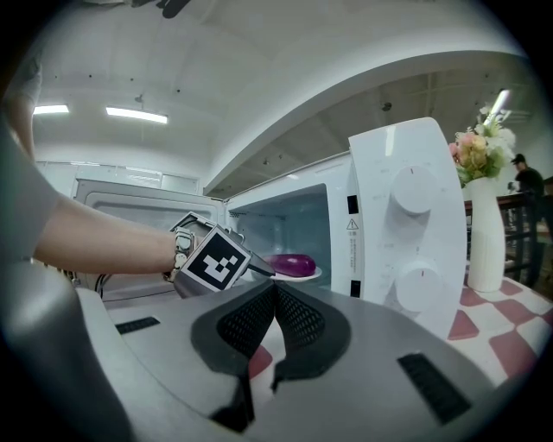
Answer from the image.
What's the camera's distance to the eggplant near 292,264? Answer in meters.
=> 0.246
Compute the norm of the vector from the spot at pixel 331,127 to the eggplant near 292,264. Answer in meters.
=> 3.319
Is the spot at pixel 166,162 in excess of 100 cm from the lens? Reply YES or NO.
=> YES
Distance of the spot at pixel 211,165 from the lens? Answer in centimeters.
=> 295.8
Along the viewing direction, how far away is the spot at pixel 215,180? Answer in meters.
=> 2.833
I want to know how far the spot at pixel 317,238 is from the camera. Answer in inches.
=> 16.7
